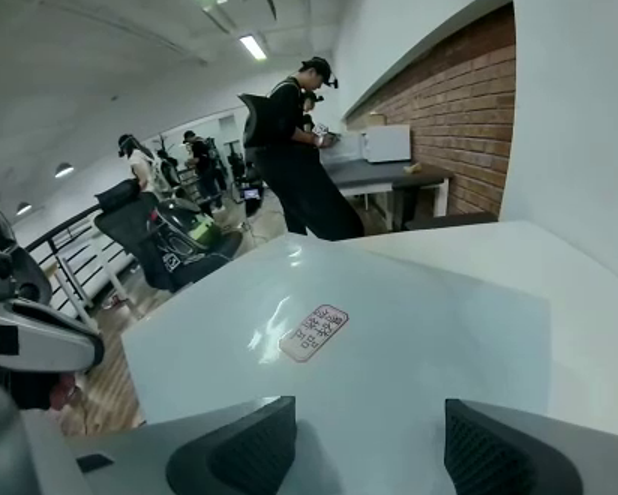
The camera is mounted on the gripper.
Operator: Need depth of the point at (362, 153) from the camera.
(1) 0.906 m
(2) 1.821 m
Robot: 2
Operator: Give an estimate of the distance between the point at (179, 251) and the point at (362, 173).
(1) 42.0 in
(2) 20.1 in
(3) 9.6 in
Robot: 1
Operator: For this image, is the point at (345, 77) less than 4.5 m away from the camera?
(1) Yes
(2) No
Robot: 1
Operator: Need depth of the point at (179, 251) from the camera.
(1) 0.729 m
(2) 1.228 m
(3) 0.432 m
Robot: 2
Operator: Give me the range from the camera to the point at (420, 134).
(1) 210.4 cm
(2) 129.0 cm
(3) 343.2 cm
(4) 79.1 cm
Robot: 2
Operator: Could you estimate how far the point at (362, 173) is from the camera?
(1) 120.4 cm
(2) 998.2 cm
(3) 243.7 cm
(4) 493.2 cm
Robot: 1
